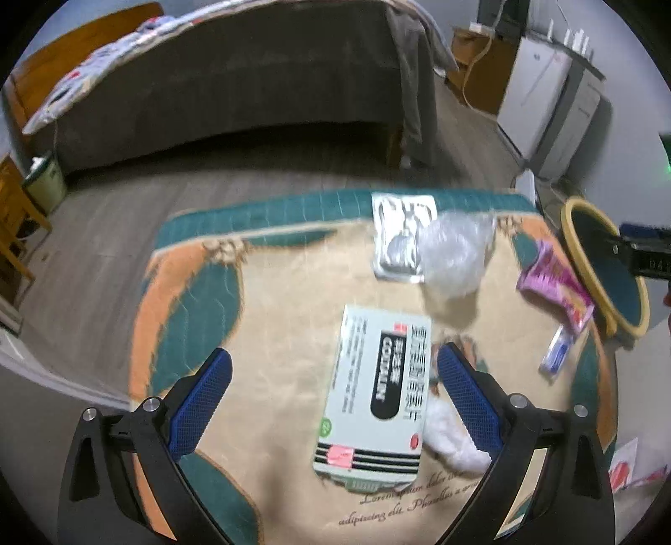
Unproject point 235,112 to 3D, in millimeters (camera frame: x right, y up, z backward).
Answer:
(-280, 454, -571)

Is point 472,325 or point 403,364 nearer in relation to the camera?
point 403,364

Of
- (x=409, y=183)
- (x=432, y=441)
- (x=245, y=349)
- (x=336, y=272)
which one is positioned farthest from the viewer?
(x=409, y=183)

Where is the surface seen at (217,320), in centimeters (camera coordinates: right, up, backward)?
(-10.3, -3.8, -20.5)

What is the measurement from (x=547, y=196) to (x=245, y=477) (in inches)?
45.22

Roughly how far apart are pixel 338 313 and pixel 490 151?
1.029m

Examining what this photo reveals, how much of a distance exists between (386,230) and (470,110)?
141.3 centimetres

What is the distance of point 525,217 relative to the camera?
27.1 cm

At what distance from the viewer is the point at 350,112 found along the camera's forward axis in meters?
0.556

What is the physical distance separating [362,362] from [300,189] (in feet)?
1.804

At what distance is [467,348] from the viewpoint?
198mm

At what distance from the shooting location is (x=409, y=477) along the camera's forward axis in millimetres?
126

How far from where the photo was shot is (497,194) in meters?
0.290

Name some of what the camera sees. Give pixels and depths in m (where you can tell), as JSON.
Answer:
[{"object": "silver packet", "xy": [399, 235], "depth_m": 0.238}, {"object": "rug", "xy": [269, 294], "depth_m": 0.220}, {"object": "white box", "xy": [378, 394], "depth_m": 0.162}, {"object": "crumpled clear plastic bag", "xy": [455, 256]}]

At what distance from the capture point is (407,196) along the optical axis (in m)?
0.266

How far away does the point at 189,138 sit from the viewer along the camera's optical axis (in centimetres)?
63.7

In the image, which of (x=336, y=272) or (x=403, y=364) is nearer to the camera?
(x=403, y=364)

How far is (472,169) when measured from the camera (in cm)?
73.7
